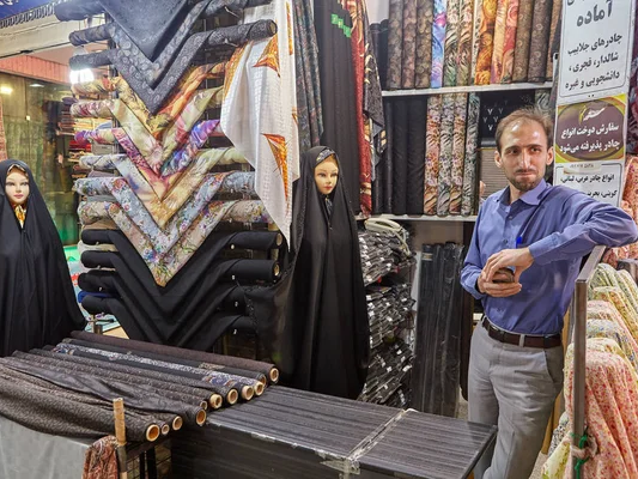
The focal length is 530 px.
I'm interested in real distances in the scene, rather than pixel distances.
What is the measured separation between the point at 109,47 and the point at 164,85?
62cm

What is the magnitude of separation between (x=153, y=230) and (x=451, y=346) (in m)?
2.22

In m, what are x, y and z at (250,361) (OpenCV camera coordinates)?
(-0.27, 0.48, 2.10)

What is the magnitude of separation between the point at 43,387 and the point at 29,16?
279cm

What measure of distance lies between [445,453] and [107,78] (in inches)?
90.6

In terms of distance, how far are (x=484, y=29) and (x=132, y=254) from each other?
2527 millimetres

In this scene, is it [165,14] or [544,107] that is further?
[544,107]

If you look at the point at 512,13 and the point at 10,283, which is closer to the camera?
the point at 10,283

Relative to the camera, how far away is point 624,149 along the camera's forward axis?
2238 millimetres

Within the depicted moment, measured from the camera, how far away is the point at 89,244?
272 cm

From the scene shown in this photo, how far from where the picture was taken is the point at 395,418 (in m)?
1.72

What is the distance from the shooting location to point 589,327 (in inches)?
48.7

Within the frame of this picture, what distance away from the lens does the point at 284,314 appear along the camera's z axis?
2.23 m

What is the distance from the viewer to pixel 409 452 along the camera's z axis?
1.49m

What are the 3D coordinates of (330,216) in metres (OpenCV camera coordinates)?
(0.05, -0.11, 2.43)

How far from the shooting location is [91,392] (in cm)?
181

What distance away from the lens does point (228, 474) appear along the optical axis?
1751 mm

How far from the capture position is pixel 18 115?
16.4 feet

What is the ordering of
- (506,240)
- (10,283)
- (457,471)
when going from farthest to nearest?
(10,283) > (506,240) > (457,471)

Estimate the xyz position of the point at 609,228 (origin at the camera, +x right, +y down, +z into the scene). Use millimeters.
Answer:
(940, -37, 1711)

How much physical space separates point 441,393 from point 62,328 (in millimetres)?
2471

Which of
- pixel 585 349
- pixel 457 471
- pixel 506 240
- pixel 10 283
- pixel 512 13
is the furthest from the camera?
pixel 512 13

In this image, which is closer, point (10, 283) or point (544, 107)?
point (10, 283)
